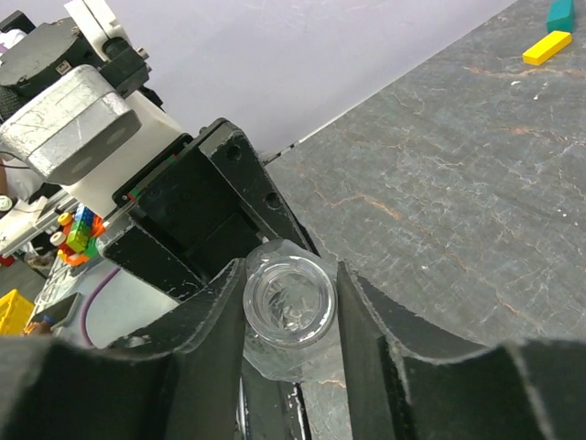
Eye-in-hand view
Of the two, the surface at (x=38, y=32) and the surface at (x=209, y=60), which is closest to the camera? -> surface at (x=38, y=32)
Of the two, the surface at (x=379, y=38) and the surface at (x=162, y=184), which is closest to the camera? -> surface at (x=162, y=184)
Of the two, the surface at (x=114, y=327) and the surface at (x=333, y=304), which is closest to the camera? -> surface at (x=333, y=304)
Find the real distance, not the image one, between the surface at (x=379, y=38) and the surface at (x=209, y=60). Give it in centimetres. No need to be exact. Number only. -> 30
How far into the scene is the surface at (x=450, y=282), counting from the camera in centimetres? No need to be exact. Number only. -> 37
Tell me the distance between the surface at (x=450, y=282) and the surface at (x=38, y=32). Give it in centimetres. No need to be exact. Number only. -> 37
